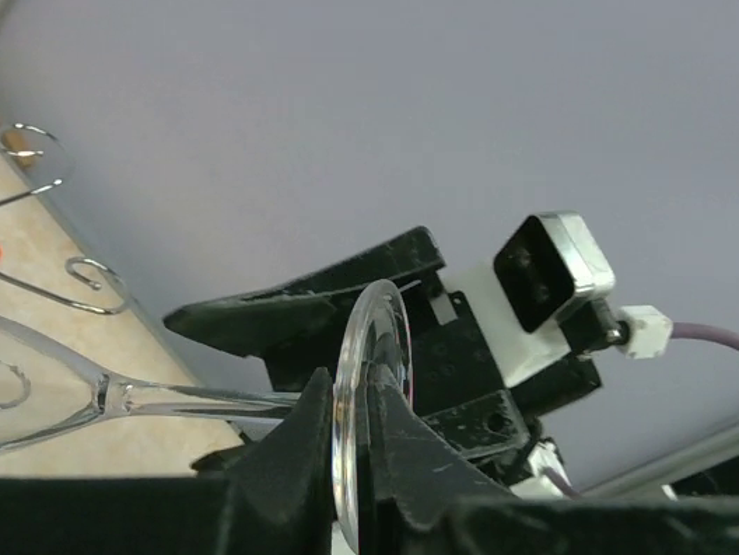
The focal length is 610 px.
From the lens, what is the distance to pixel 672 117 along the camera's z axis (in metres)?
0.655

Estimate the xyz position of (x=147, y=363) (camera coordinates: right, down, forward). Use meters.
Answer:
(-0.305, 0.118, 0.819)

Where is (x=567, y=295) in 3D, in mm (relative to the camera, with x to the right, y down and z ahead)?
(80, 7, 248)

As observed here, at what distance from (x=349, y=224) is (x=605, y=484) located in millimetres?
495

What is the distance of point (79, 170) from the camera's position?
88.7 centimetres

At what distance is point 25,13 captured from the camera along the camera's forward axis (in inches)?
32.51

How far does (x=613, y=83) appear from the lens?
2.168 ft

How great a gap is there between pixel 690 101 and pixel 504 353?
512mm

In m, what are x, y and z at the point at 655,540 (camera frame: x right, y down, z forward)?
(0.015, 0.014, 0.032)

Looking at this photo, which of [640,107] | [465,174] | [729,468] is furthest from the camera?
[729,468]

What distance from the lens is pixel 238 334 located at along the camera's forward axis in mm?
254

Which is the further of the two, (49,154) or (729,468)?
(49,154)

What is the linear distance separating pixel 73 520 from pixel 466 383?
0.766 feet

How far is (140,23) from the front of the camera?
30.99 inches

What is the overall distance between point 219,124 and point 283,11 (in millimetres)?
166

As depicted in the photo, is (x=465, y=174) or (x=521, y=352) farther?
(x=465, y=174)

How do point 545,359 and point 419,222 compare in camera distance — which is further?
point 419,222

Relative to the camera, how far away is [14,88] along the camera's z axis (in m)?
0.871

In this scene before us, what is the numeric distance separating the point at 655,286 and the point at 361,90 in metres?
0.419

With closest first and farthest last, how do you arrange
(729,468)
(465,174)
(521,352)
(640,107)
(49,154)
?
(521,352), (640,107), (465,174), (729,468), (49,154)

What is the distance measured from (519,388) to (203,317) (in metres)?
0.176

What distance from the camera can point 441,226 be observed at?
76.3cm

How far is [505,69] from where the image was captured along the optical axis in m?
0.687
